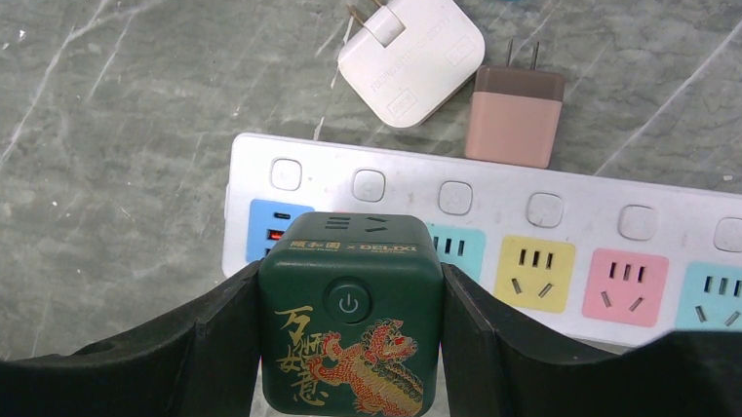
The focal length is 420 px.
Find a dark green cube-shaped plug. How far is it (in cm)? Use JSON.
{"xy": [351, 284], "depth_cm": 12.2}
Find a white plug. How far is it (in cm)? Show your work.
Location: (411, 56)
Opposite edges: (374, 13), (449, 96)
Apparent span = sqrt((449 - 374)^2 + (96 - 13)^2) = 112 px
Actual span ≈ 5.7 cm
Distance from the camera = focal length * actual span / apparent span = 420 * 5.7 / 112 = 21.4 cm
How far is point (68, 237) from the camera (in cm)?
26.4
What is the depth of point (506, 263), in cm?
20.3
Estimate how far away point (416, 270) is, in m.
0.12
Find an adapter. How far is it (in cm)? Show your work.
Location: (518, 94)
Opposite edges: (472, 96), (560, 108)
Apparent span = sqrt((560 - 472)^2 + (108 - 96)^2) = 89 px
Actual span ≈ 4.2 cm
Distance from the camera = focal length * actual span / apparent span = 420 * 4.2 / 89 = 19.8 cm
